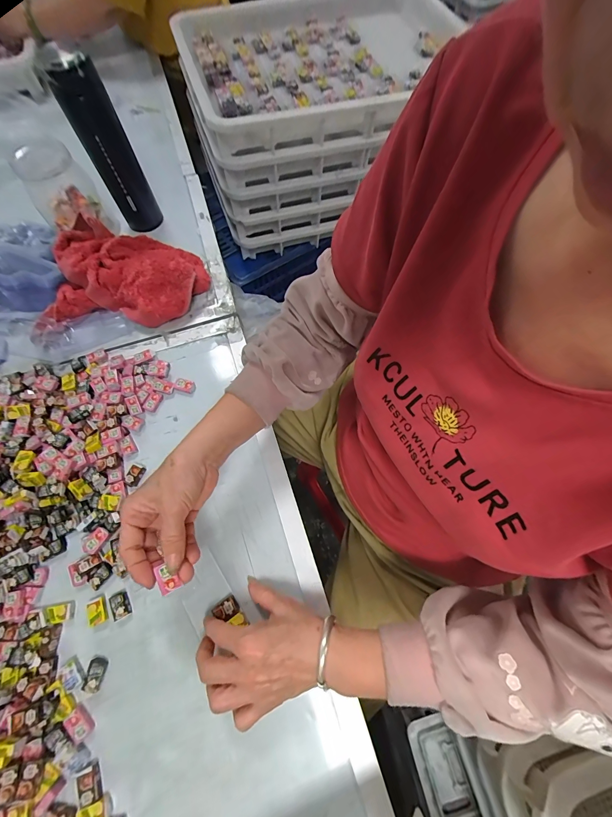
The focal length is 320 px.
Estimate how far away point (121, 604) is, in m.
0.35
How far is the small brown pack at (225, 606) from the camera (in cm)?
35.3
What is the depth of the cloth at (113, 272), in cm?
50.4
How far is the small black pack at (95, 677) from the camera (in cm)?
33.1
